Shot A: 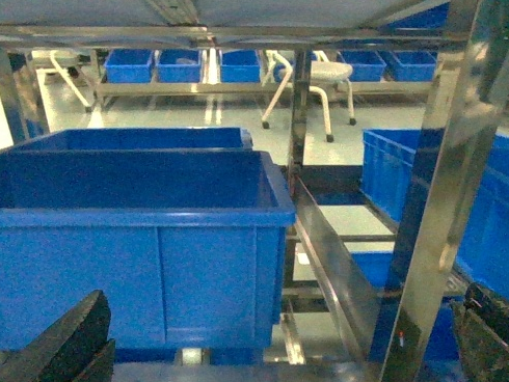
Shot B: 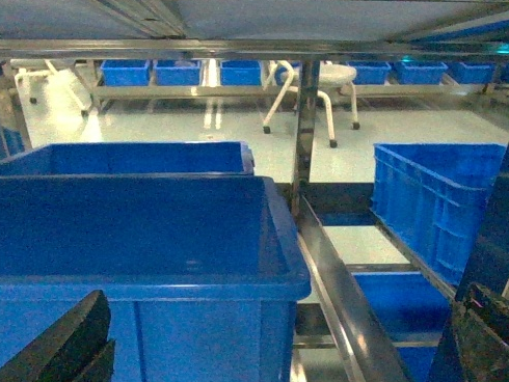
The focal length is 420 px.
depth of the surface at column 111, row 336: 331 millimeters
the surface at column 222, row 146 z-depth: 982 millimeters
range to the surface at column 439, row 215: 681 millimeters
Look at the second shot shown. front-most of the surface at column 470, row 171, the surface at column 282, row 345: The surface at column 282, row 345
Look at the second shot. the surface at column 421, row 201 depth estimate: 750 millimeters
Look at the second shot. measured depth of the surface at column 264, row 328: 336 millimeters
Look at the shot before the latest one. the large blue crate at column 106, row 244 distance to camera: 415 millimeters
